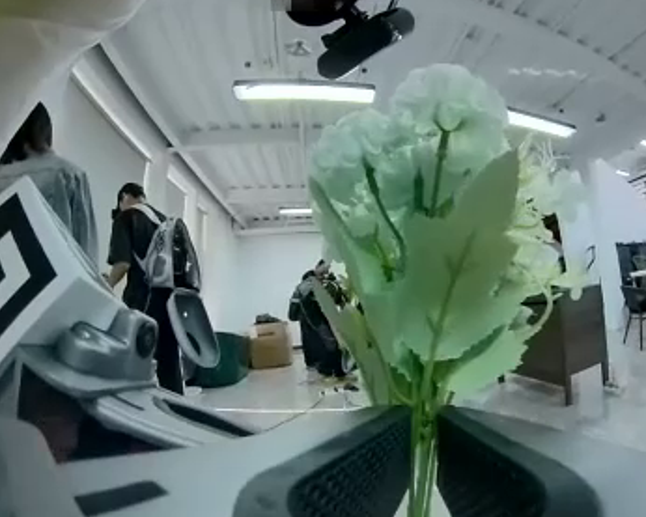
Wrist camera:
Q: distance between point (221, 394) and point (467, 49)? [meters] ~4.173 meters.
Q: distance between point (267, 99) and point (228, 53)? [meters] ~0.699 meters.
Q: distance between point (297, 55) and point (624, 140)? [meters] ~4.152 meters.
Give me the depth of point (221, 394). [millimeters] ~3039 millimeters.
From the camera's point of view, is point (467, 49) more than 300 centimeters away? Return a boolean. False
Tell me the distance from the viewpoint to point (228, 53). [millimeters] ~2253 millimeters.
